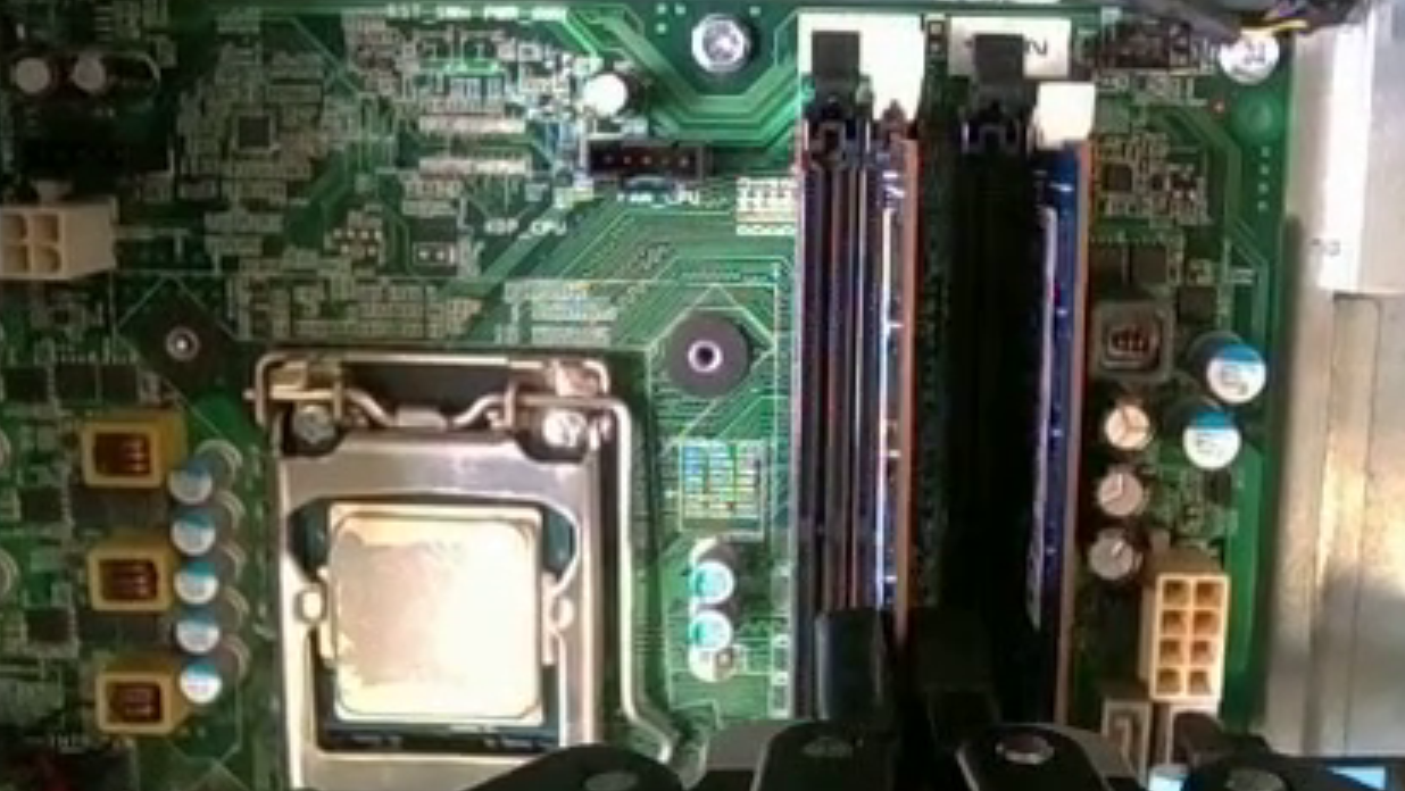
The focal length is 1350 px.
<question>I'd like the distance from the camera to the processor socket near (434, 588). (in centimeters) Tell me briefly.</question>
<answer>Roughly 19.1 centimeters.</answer>
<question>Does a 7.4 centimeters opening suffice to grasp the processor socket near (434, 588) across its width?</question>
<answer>Yes</answer>
